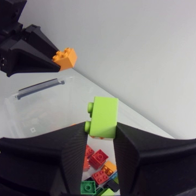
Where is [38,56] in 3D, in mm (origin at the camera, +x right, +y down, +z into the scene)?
(-81, -54, 147)

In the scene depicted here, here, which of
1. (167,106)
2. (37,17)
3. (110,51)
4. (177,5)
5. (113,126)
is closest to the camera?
(113,126)

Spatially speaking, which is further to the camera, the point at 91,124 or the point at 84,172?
the point at 84,172

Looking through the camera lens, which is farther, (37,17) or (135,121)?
(37,17)

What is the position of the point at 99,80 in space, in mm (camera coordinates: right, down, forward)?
(9, -86, 617)

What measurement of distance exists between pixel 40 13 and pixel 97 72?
0.83 m

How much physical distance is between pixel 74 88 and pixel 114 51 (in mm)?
245

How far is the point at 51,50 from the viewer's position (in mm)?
187

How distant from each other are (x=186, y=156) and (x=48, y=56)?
8.74 inches

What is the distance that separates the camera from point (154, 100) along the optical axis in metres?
0.45

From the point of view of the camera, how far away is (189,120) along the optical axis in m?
0.36

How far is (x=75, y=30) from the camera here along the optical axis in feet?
1.99

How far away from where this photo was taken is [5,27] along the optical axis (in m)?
0.12

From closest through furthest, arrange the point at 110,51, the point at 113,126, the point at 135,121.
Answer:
the point at 113,126 → the point at 135,121 → the point at 110,51

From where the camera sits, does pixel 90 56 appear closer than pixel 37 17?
Yes

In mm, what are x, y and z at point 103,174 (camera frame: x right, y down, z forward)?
(12, 187, 261)

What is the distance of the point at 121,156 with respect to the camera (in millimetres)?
71

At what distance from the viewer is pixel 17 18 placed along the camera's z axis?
138mm

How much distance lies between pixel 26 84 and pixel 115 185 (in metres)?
0.55

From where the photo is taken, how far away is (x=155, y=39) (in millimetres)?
356

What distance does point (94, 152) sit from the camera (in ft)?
1.03

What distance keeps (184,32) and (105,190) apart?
47.5 centimetres

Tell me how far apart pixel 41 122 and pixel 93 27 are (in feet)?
1.54
